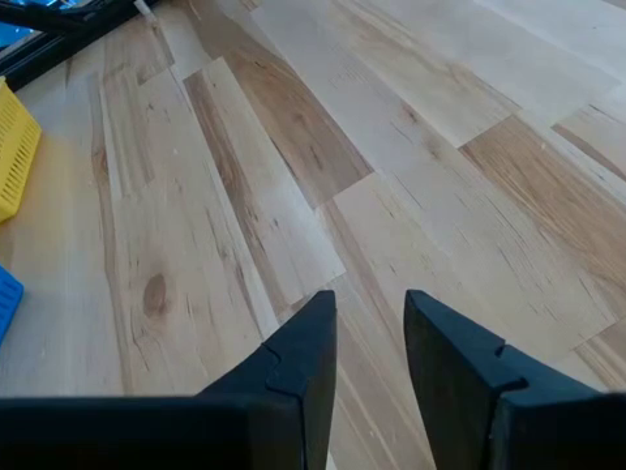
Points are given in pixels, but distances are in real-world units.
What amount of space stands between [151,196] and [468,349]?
295 mm

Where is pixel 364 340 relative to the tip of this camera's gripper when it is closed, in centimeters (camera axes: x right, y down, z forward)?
(0.8, 3.0, 8.9)

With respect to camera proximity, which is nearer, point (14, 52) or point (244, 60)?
point (244, 60)

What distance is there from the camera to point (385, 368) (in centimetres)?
18.6

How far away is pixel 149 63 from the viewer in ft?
1.487

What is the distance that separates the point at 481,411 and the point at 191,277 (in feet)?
0.730

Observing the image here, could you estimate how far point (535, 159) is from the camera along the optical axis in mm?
212

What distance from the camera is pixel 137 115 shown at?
0.399 m

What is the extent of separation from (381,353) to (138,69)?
409mm

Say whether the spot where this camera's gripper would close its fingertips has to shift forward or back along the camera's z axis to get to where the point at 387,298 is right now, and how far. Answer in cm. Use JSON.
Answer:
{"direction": "forward", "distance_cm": 9.5}

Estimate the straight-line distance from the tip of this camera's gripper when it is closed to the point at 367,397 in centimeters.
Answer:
9.1

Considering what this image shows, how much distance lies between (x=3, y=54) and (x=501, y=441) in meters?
0.763

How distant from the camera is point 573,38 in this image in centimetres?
24.6

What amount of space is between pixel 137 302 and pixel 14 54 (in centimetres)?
50.3

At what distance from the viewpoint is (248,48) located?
15.32 inches

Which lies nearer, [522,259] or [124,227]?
[522,259]

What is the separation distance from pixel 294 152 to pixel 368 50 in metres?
0.104

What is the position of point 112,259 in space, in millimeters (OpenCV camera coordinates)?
(-138, 17, 301)

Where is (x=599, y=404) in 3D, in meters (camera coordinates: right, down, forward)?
(0.027, 0.016, 0.038)

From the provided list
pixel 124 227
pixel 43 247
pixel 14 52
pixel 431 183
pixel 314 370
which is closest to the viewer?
pixel 314 370

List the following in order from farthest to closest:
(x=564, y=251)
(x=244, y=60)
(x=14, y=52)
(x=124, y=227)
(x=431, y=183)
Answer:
(x=14, y=52) → (x=244, y=60) → (x=124, y=227) → (x=431, y=183) → (x=564, y=251)

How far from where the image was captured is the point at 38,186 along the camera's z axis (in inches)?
15.79

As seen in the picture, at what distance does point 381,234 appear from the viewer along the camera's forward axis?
0.224 metres

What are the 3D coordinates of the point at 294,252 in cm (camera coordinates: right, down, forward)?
(-1.0, 1.0, 24.1)

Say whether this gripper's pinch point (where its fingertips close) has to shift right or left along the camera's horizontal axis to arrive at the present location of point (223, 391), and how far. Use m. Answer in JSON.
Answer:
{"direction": "left", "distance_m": 0.029}

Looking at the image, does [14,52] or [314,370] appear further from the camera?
[14,52]

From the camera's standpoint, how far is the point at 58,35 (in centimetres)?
55.3
